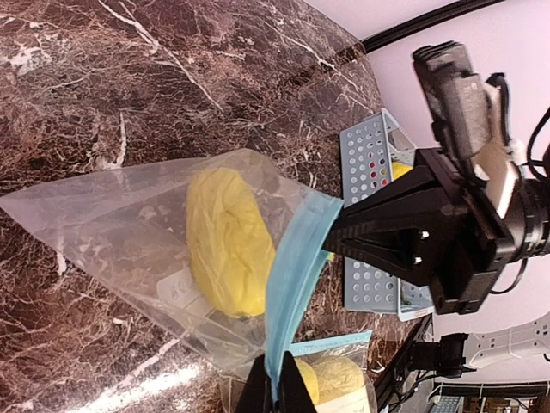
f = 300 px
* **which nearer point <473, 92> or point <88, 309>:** point <473, 92>
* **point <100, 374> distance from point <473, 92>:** 270 millimetres
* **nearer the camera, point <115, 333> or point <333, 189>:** point <115, 333>
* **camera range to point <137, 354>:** 182 millimetres
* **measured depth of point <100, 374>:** 159 millimetres
